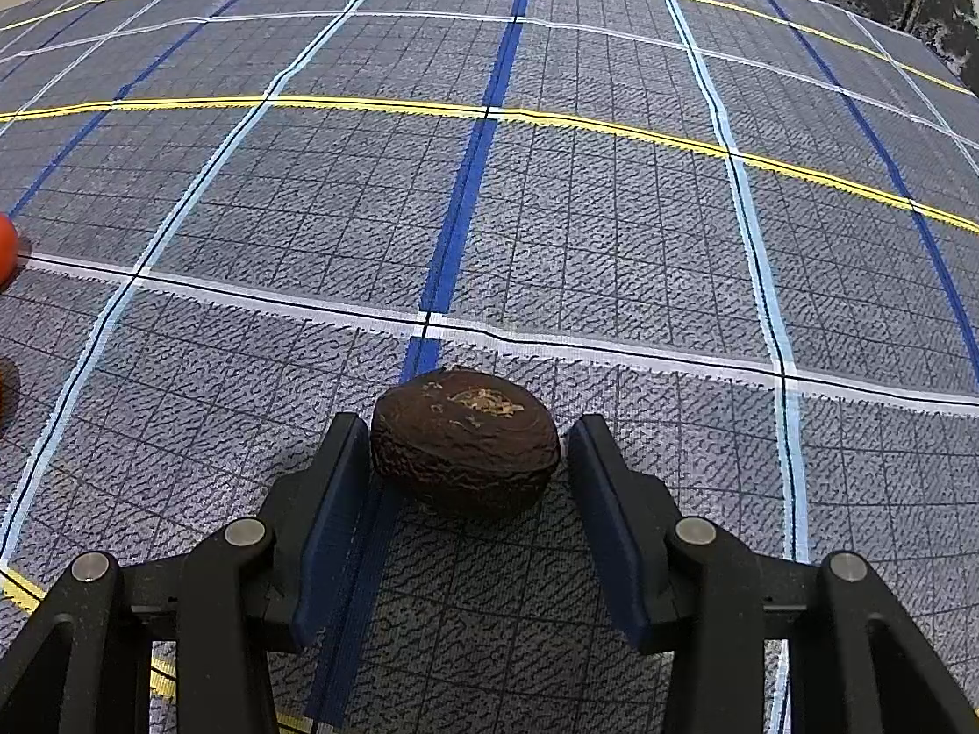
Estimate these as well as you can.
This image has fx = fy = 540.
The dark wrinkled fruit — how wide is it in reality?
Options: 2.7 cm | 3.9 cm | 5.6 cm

3.9 cm

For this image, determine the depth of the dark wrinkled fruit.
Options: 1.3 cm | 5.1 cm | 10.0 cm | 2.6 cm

10.0 cm

